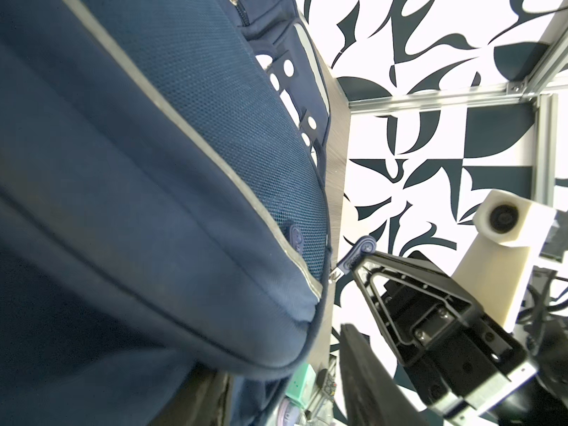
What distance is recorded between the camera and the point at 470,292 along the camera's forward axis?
16.7cm

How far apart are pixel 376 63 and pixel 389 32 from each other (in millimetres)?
95

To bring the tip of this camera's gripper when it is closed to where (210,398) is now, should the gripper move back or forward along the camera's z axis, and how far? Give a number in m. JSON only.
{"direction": "back", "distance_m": 0.035}

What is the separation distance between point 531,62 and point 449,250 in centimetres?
42.5

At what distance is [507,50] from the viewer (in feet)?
1.564

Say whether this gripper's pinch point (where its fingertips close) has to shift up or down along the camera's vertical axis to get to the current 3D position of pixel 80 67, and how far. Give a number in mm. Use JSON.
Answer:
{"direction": "up", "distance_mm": 80}

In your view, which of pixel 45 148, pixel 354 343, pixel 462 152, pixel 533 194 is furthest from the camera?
pixel 462 152

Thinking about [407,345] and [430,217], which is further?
[430,217]

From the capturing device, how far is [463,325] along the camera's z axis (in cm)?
15.6

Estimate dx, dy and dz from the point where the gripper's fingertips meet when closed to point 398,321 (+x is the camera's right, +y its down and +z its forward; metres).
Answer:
(0.079, 0.022, 0.071)

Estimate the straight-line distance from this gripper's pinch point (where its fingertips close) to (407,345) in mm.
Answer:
113

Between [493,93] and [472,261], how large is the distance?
64.7 cm

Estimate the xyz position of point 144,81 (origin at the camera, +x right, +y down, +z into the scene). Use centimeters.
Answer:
(-3.9, -3.4, 6.5)

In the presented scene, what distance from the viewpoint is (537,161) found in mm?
538

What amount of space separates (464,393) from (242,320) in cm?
14.4

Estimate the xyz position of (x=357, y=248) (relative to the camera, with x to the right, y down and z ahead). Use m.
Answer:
(0.049, 0.022, 0.159)

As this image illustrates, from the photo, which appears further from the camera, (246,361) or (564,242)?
(564,242)

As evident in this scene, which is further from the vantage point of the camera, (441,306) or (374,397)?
(441,306)

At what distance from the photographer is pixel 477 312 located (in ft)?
0.502

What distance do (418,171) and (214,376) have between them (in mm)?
739

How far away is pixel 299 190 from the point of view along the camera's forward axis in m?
0.151

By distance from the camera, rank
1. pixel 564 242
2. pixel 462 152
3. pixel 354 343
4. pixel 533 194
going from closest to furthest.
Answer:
pixel 354 343 < pixel 564 242 < pixel 533 194 < pixel 462 152

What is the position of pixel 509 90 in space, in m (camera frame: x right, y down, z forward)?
(0.548, -0.279, 0.567)

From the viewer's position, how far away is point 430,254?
2.124ft

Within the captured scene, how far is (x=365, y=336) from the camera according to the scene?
2.347 feet

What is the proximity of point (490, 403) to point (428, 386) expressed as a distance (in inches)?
1.20

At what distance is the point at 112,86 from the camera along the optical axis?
0.198 ft
